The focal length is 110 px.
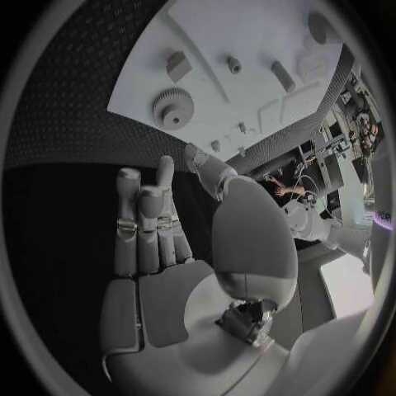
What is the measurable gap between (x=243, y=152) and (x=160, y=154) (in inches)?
10.25

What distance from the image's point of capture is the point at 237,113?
7.44 inches

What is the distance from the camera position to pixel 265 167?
4.097ft

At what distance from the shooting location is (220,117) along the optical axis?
0.192 metres

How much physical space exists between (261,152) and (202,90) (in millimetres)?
444

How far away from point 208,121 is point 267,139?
293mm

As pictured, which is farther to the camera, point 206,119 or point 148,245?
point 206,119

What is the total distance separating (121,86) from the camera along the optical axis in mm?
86

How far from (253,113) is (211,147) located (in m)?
0.130

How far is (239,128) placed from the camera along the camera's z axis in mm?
239

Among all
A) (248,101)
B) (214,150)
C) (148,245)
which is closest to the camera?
(148,245)

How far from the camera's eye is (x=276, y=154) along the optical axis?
1.734 feet

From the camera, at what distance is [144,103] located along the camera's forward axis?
0.121m

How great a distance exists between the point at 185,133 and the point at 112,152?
0.151m

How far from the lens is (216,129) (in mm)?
226

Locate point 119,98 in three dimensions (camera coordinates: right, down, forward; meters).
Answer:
(-0.092, -0.098, 0.098)

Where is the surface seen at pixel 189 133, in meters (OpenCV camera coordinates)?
(-0.011, -0.105, 0.212)

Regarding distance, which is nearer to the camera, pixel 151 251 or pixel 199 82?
pixel 151 251

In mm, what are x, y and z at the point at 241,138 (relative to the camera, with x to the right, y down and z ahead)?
(135, -137, 290)

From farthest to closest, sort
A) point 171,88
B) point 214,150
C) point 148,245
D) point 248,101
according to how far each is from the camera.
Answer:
point 214,150 → point 248,101 → point 171,88 → point 148,245

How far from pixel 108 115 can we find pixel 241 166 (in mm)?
592

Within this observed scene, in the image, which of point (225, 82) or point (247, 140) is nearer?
point (225, 82)

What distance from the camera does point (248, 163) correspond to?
0.565m
